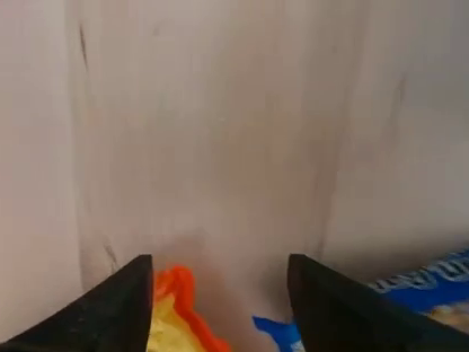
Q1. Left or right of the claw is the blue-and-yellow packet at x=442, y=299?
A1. I'd say right.

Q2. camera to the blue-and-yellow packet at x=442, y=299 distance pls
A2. 11.2 cm, roughly.

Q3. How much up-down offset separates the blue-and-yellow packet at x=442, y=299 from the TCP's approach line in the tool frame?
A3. Offset is 1.1 cm down.

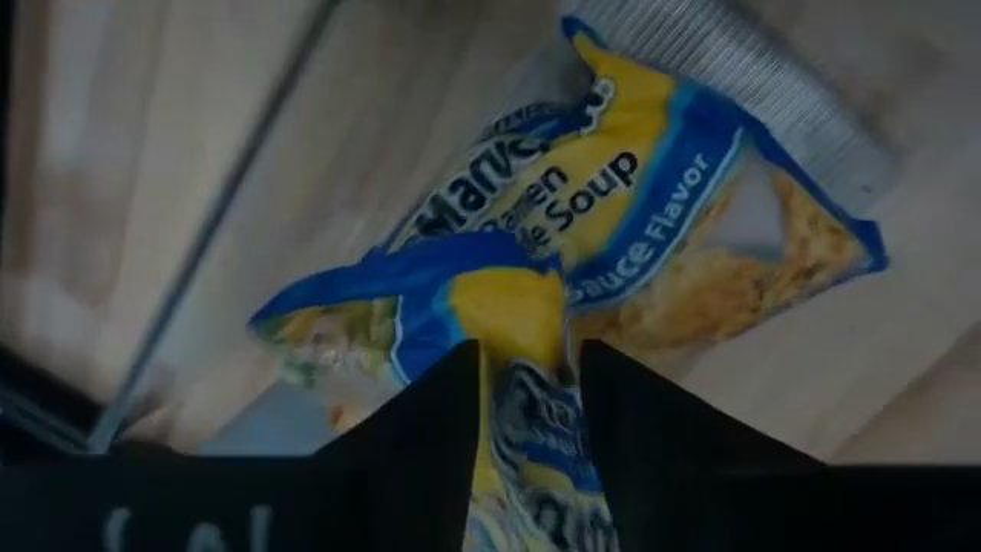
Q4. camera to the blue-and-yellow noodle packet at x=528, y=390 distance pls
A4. 10.5 cm, roughly.

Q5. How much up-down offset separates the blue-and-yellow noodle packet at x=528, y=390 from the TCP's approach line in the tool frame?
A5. Offset is 0.2 cm down.

